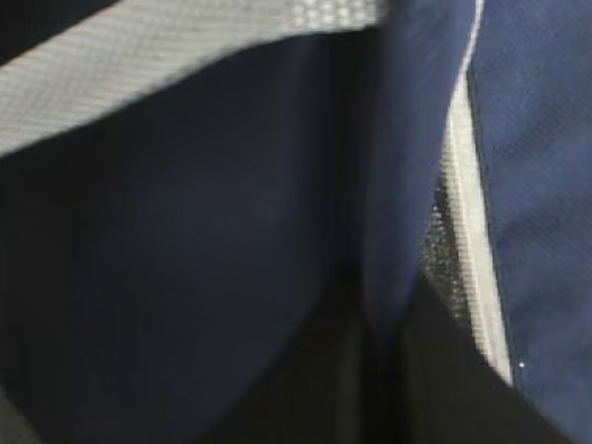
point (52, 107) z-depth: 11.4cm.
depth offset point (115, 28) relative to point (420, 410): 2.6cm.
estimated depth of point (417, 114): 9.7cm.
point (190, 222) camera range: 12.7cm.
Distance (point (420, 410), point (417, 114)): 3.8cm.
